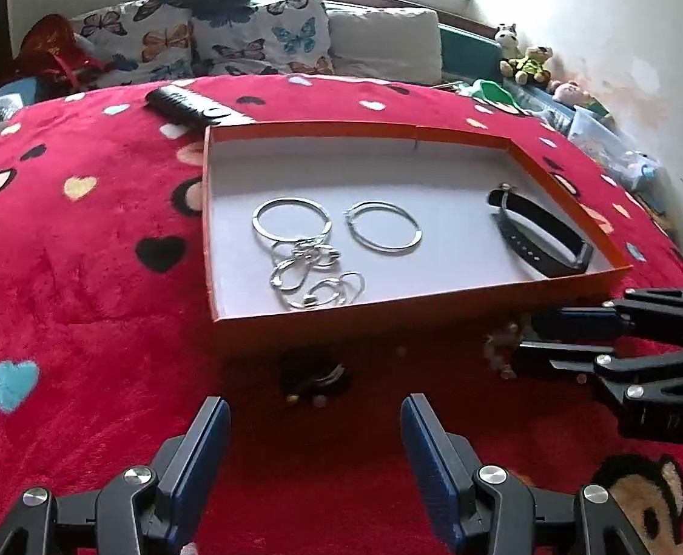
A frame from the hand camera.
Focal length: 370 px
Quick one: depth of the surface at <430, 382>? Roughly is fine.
Close to 17 cm.
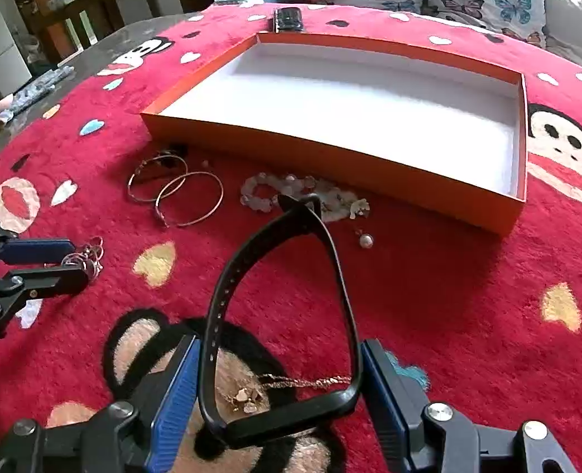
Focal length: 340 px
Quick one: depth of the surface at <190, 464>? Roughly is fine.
Close to 12 cm.
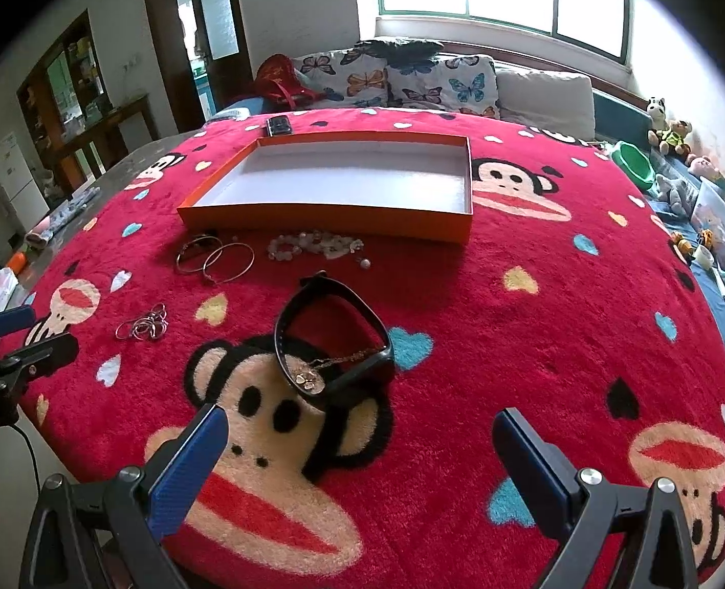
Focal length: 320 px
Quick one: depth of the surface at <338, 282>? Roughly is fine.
Close to 21 cm.
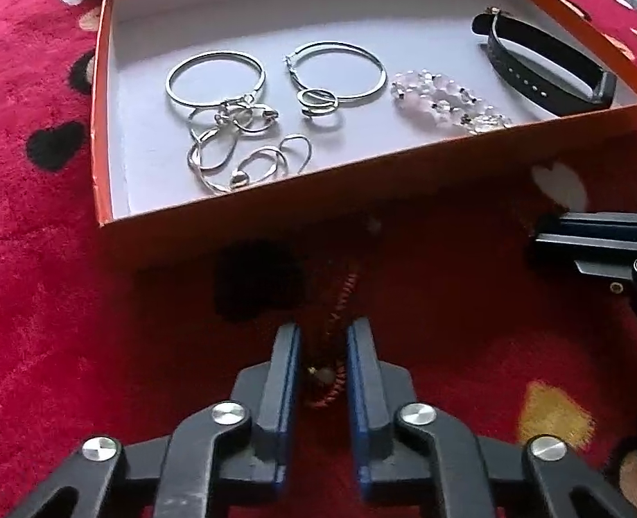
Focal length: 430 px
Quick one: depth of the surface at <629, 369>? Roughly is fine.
Close to 13 cm.
